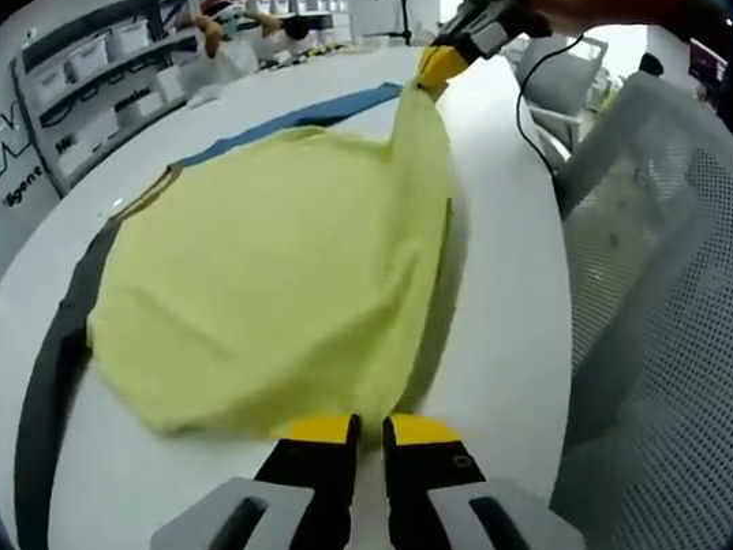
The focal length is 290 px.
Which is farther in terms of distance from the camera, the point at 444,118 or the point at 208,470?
the point at 444,118

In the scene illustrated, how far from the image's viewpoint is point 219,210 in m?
0.24

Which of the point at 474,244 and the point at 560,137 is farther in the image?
the point at 560,137

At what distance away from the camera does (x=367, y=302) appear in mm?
159

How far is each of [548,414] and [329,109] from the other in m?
0.48

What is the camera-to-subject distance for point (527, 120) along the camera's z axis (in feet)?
1.19

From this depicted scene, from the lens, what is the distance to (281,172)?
27.4cm

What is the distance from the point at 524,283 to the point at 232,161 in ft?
1.11

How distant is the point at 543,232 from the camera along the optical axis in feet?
0.63

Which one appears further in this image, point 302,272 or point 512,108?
point 512,108

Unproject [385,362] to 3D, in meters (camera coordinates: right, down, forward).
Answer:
(0.009, 0.042, 0.136)

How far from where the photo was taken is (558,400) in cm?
11.3

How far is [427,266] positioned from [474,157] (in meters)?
0.18

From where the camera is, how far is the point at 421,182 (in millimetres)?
188

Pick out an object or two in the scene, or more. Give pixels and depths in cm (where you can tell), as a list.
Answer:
- grey mesh chair (688, 299)
- white table (501, 340): 14.0 cm
- yellow garment (270, 272): 18.3 cm

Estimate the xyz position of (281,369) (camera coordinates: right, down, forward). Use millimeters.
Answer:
(-43, 47, 137)

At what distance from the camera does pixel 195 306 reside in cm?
16.9

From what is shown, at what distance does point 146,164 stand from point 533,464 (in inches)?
26.24
